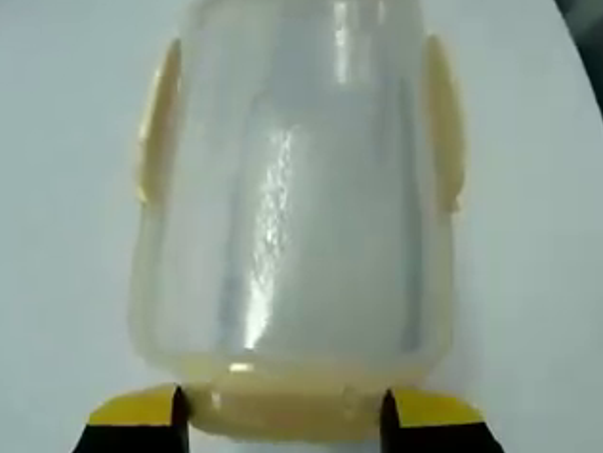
Depth estimate for the surface at (x=231, y=408), please. Use a full sentence.
Seen from the camera, the surface at (x=231, y=408) lies at a depth of 11.1 cm.
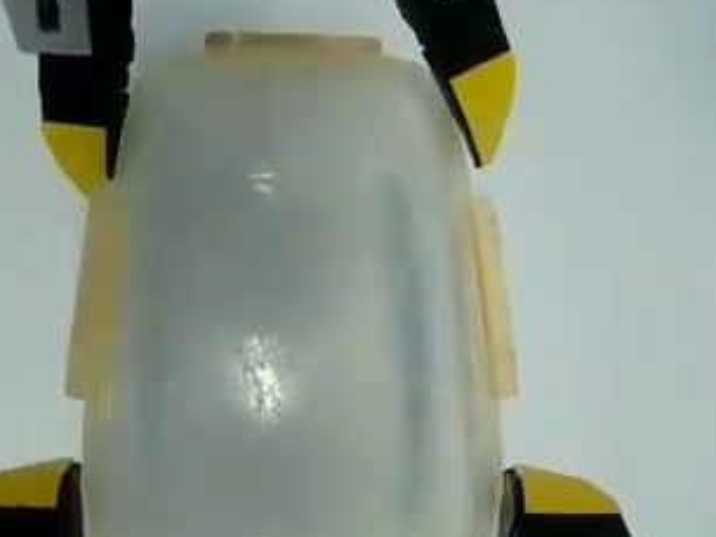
Depth estimate for the surface at (x=12, y=297), please. Use a full sentence.
Seen from the camera, the surface at (x=12, y=297) lies at a depth of 17.7 cm.
